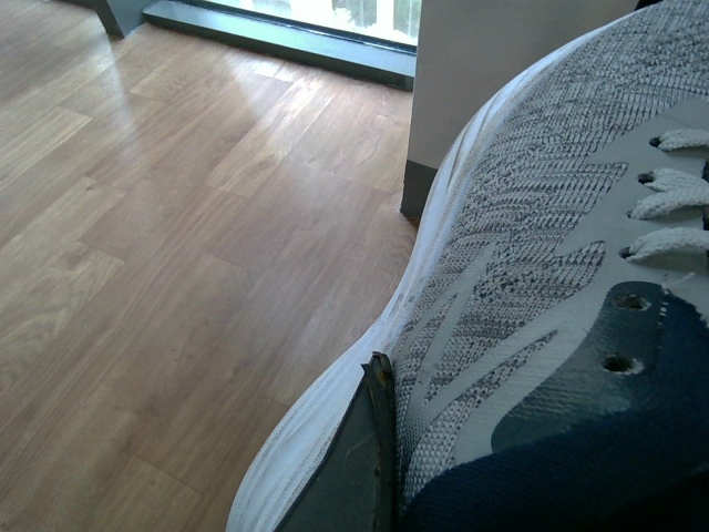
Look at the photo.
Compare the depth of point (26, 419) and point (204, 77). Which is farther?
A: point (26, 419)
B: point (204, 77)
B

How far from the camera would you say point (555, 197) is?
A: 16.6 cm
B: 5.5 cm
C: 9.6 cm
C

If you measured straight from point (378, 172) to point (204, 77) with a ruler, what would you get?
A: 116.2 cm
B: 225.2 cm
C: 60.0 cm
C

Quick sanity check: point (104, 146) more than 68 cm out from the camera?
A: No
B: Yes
B

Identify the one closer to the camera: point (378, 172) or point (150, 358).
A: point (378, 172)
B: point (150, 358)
B

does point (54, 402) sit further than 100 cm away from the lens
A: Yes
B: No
B

